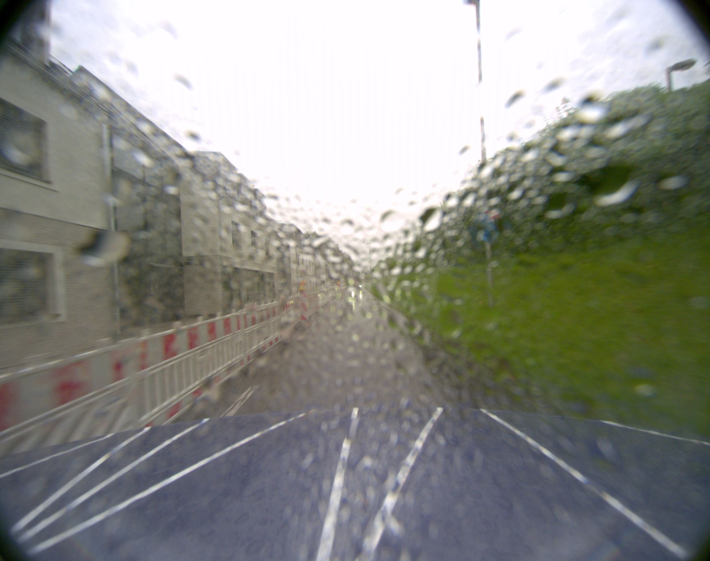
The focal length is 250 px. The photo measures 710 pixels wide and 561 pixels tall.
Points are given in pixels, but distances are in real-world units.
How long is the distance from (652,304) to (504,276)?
4.56m

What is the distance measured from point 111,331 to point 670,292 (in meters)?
11.4

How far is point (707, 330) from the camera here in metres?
2.91

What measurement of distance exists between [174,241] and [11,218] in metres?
7.51

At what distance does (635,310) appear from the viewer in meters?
3.79

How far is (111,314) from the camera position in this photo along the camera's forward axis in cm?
649

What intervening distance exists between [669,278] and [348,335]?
653 centimetres

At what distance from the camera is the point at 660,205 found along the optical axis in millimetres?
5036

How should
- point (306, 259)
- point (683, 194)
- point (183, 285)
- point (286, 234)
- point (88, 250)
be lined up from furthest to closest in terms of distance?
point (306, 259) → point (286, 234) → point (183, 285) → point (88, 250) → point (683, 194)

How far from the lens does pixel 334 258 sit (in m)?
62.7

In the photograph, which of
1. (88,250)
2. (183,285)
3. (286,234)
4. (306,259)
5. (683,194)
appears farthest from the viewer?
(306,259)

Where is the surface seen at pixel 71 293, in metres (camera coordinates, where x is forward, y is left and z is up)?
(5.71, 6.52, -0.24)

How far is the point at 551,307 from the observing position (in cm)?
502

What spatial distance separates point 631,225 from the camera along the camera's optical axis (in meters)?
5.45

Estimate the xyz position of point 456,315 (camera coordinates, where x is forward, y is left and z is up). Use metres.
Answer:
(7.67, -3.08, -0.98)

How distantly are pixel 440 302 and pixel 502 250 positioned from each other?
344 cm

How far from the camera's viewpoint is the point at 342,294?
1181 inches

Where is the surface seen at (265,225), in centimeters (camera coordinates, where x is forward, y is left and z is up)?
(1850, 678, 426)

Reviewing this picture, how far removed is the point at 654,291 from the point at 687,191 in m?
2.47

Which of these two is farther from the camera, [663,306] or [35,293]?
[35,293]

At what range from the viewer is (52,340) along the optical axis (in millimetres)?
5312

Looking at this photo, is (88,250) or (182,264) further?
(182,264)

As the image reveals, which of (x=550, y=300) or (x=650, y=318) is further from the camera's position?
(x=550, y=300)
